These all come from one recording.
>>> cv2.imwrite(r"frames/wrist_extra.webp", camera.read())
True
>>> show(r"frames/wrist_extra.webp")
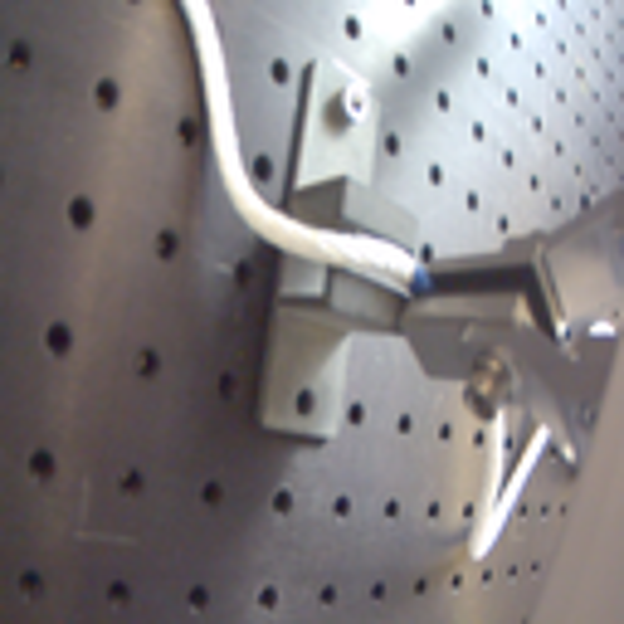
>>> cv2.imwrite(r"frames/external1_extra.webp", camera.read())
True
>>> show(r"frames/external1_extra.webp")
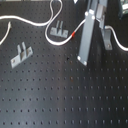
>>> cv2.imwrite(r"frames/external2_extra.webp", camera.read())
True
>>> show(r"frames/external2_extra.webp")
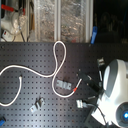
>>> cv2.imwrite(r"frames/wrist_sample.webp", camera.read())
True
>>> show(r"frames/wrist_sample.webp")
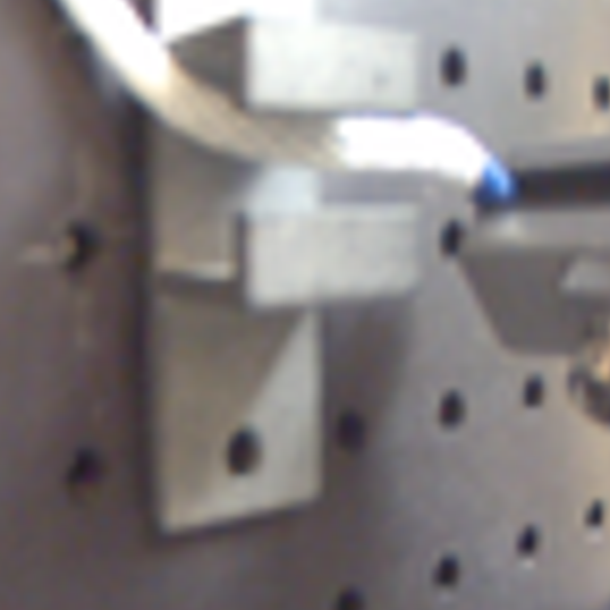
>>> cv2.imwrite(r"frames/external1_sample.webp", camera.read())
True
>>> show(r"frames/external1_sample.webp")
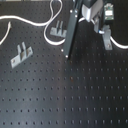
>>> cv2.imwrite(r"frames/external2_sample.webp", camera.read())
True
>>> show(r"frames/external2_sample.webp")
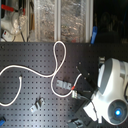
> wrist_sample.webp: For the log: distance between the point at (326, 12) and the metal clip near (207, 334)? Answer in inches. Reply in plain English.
Looks like 1.8in.
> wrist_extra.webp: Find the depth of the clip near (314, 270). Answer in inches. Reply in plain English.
The depth is 5.6in.
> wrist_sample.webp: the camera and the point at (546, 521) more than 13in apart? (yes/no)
no
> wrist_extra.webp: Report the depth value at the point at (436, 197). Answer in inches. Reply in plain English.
I'd say 7.7in.
